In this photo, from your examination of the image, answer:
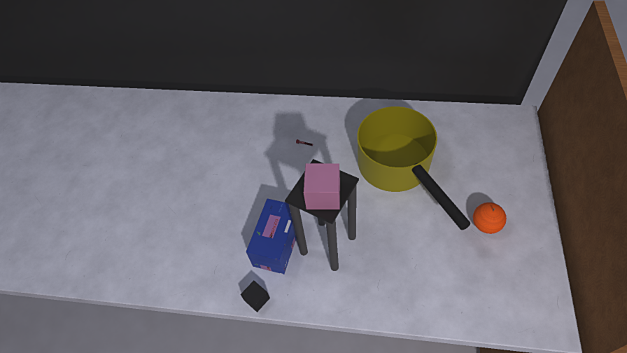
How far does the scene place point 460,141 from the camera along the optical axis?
3.510ft

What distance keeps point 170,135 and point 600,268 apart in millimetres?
968

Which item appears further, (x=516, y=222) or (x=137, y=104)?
(x=137, y=104)

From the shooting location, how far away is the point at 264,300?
0.875 m

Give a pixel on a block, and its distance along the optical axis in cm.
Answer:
(322, 186), 70.5 cm

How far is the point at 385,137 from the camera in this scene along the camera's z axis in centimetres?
108.7

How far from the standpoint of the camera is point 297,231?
0.847 m

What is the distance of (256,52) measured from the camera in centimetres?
123.3

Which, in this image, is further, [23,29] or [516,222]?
[23,29]

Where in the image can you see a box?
(272, 237)

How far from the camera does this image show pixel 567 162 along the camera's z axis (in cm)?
94.5

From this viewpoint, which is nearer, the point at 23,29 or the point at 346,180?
the point at 346,180

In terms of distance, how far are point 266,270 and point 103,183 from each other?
0.464m

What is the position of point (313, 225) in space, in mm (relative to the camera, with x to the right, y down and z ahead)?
(-1, 105, 975)

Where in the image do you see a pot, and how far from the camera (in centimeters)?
(402, 148), 106.5 centimeters

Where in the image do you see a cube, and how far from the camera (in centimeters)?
[255, 295], 85.9 centimeters

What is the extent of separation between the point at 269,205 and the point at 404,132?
381 mm

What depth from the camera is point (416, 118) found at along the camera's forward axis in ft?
3.345

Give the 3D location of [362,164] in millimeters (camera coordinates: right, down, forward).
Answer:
(108, -27, 993)

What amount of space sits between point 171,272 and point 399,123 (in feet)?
1.972

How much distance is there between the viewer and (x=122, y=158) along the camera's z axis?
1.115 m
